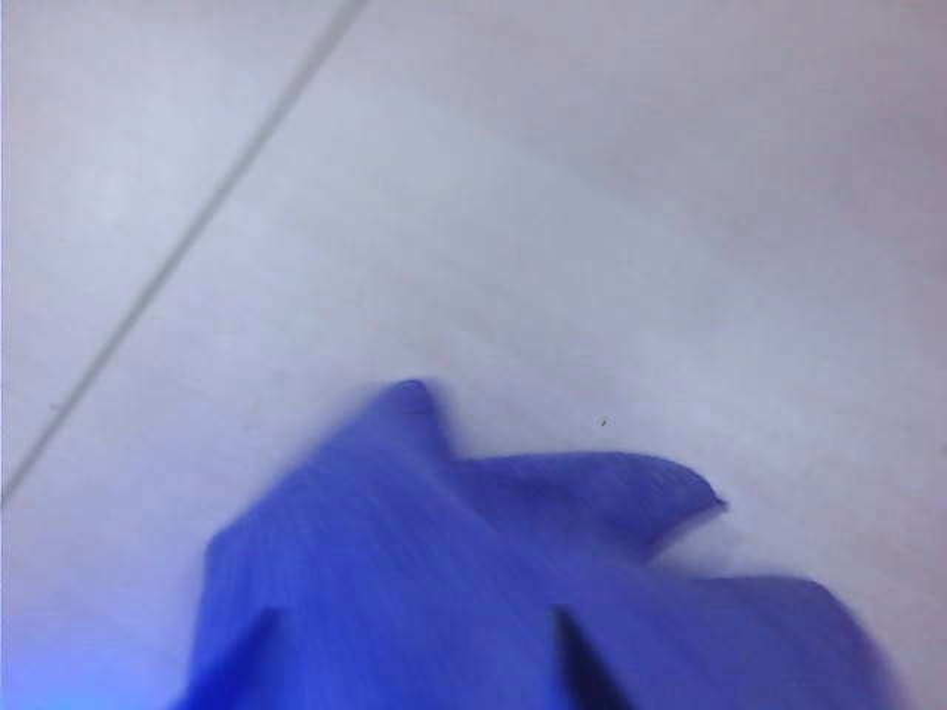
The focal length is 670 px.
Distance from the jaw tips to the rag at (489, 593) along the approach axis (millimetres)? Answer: Around 77 mm
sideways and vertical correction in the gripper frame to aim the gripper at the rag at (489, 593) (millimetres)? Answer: 9 mm right and 92 mm down
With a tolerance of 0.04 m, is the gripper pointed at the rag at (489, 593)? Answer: No
